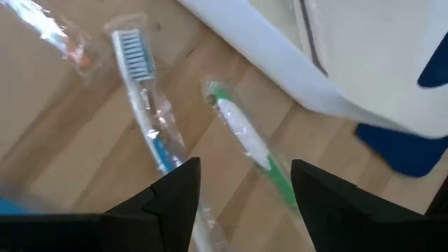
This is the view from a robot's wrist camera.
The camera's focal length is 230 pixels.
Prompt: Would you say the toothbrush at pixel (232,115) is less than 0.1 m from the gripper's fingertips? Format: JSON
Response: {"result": true}

